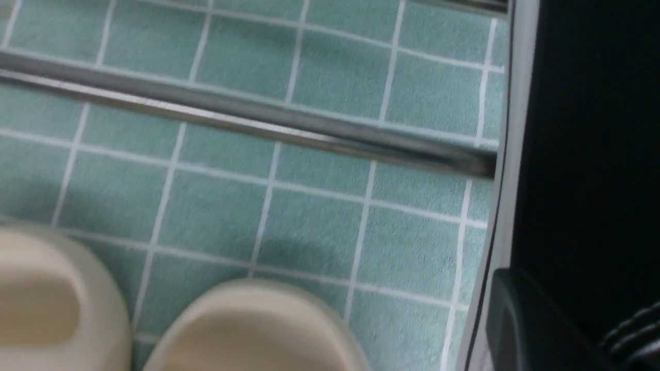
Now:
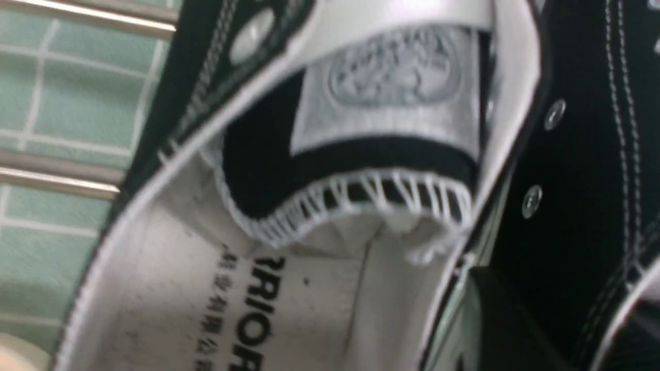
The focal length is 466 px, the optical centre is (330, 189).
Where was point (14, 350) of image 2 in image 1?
[307, 302]
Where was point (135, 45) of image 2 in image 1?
[383, 17]
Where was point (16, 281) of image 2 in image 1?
[288, 239]
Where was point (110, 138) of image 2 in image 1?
[362, 109]
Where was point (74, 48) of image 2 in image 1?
[327, 20]
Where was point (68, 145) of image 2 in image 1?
[325, 114]
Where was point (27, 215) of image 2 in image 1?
[293, 179]
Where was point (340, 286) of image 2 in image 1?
out of view
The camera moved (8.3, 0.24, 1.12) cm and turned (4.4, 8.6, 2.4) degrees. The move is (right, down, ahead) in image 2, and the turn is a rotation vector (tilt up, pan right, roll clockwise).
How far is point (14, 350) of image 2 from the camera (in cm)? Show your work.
Match in image 1: (307, 302)
Lens distortion: small
Without the rotation = (307, 302) rotated by (-4.4, -8.6, -2.4) degrees = (240, 346)
Shift in x = 240 − 14 = 226 px
Pixels from centre = 240 − 330 = -90 px
Depth = (focal length × move right − pixels from centre × move ahead) / shift = (466 × 8.3 − (-90) × 1.12) / 226 = (3867.8 − (-100.8)) / 226 = 3968.6 / 226 = 17.6 cm
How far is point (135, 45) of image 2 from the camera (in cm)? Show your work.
Match in image 1: (383, 17)
Lens distortion: small
Without the rotation = (383, 17) rotated by (-4.4, -8.6, -2.4) degrees = (306, 57)
Shift in x = 306 − 135 = 171 px
Pixels from centre = 306 − 330 = -24 px
Depth = (focal length × move right − pixels from centre × move ahead) / shift = (466 × 8.3 − (-24) × 1.12) / 171 = (3867.8 − (-26.88)) / 171 = 3894.68 / 171 = 22.8 cm
